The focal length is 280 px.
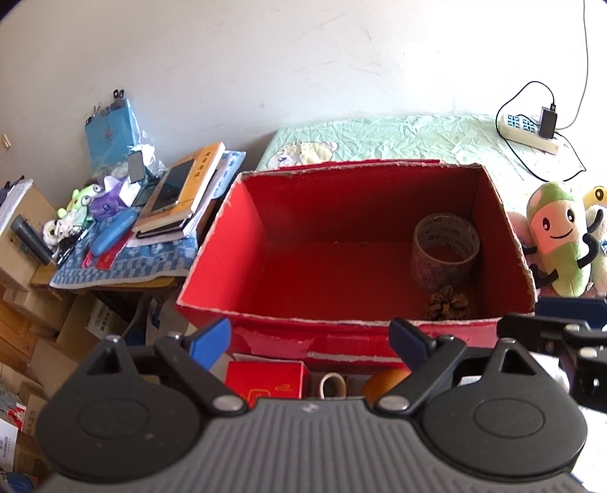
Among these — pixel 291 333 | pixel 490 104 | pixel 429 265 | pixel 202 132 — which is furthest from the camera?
pixel 202 132

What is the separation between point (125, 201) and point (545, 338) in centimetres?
84.0

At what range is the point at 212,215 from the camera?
22.15 inches

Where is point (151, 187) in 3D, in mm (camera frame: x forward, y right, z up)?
(683, -448, 179)

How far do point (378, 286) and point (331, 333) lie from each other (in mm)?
159

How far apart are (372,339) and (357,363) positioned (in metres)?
0.061

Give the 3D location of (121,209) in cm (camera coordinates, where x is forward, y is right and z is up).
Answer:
(65.1, -53.2, 11.5)

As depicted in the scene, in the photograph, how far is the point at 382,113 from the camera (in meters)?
0.631

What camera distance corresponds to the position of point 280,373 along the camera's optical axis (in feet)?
0.808

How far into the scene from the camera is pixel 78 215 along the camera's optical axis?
652mm

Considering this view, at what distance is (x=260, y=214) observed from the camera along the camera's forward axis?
0.372 m

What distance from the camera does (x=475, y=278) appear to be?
28.7cm

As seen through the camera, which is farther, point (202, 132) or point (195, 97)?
point (202, 132)

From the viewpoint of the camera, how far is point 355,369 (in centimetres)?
25.0

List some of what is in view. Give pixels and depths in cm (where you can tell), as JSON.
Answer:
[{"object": "open red cardboard box", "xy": [227, 227], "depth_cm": 29.7}, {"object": "power strip", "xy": [529, 132], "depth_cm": 44.8}, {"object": "small red carton", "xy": [265, 377], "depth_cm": 24.6}, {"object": "pine cone", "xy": [448, 305], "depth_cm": 25.6}, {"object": "small tape ring", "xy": [332, 384]}, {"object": "cluttered side table", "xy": [150, 258], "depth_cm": 48.3}]

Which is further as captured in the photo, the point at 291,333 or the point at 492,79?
the point at 492,79

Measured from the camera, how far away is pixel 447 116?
592 mm

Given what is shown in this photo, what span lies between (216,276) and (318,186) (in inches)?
6.03
